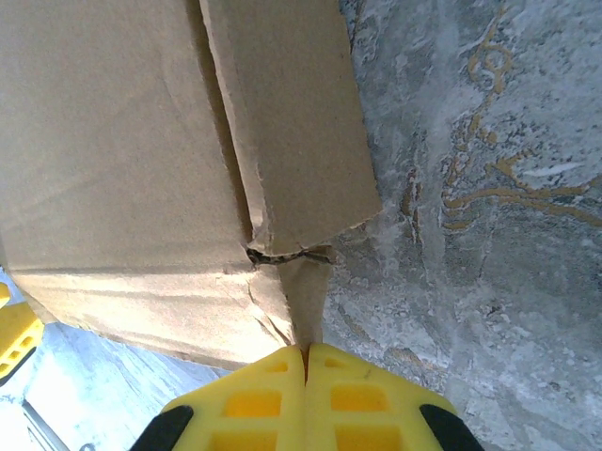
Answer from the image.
please estimate depth for the point at 327,116
Measure in cm. Number only. -> 9.3
please estimate depth for the point at 578,379
Measure in cm. Number only. -> 8.8
please estimate depth for the point at 589,247
Measure in cm. Number only. -> 8.1
